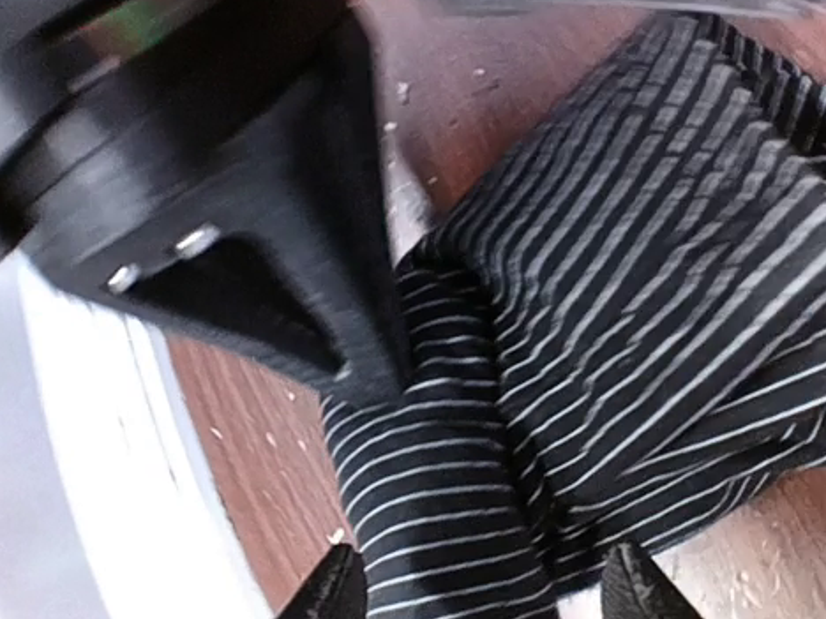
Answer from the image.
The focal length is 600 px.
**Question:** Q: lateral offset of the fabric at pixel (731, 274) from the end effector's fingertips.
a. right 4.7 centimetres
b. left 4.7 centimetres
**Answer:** a.

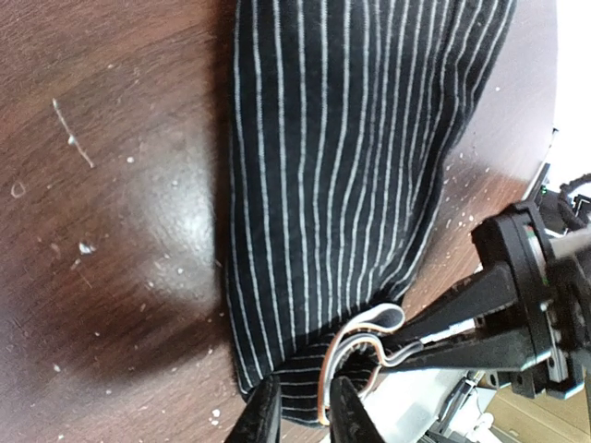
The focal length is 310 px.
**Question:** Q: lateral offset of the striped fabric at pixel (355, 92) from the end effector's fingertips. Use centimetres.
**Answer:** Right 1.4 centimetres

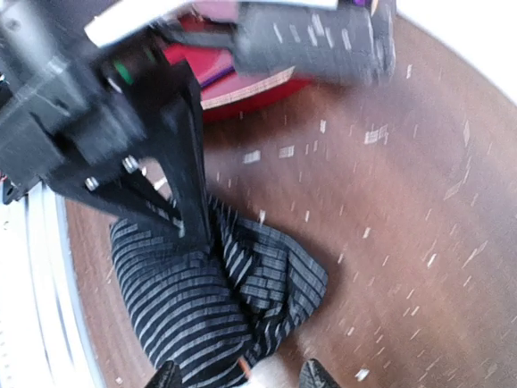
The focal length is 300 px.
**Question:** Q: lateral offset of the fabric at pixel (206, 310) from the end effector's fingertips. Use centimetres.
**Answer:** Left 1.4 centimetres

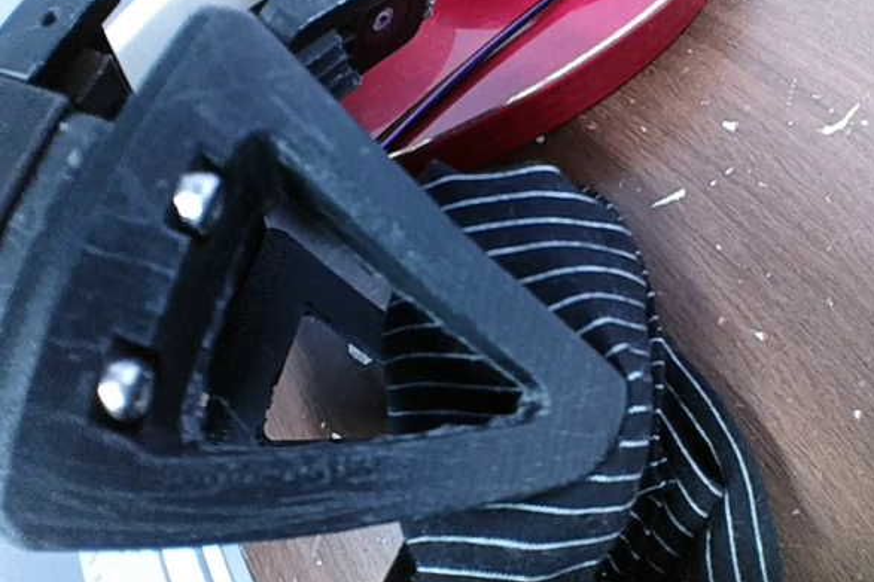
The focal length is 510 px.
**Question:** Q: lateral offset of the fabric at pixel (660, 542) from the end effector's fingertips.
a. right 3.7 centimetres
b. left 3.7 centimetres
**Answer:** a.

